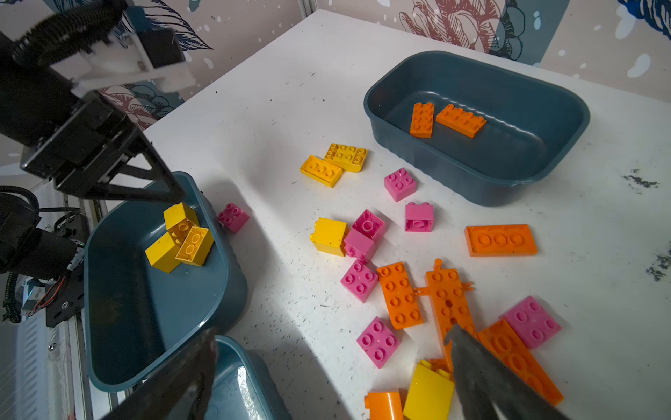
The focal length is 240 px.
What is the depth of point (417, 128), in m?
0.367
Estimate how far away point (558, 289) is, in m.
0.238
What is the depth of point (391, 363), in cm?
23.8
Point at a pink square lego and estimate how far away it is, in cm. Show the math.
Location: (378, 342)
Edge pixels: (367, 354), (391, 330)
Size in pixels = √((391 - 367)² + (354 - 330)²) = 34 px
Real size ≈ 3.2 cm
Depth = focal length × real size / size in pixels = 240 × 3.2 / 34 = 22.6 cm
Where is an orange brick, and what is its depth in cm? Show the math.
Location: (506, 239)
Edge pixels: (500, 225), (501, 256)
Size in pixels = √((501 - 500)² + (256 - 225)²) = 31 px
Real size ≈ 3.4 cm
Depth = focal length × real size / size in pixels = 240 × 3.4 / 31 = 26.3 cm
